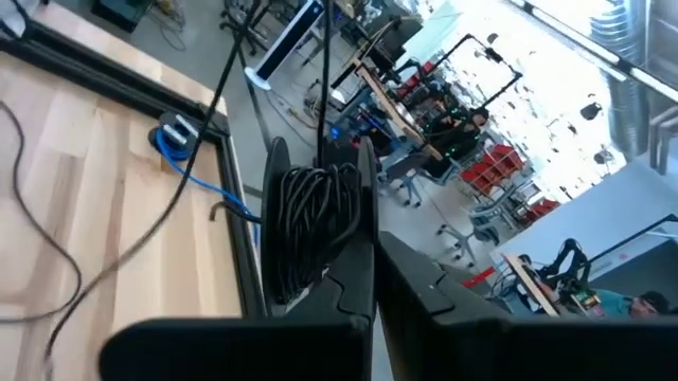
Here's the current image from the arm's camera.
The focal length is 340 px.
sensor-to-point <518, 305> distance (inches):
104
camera range to point <110, 166> (inches):
16
point <135, 217> distance from viewpoint (inches):
15
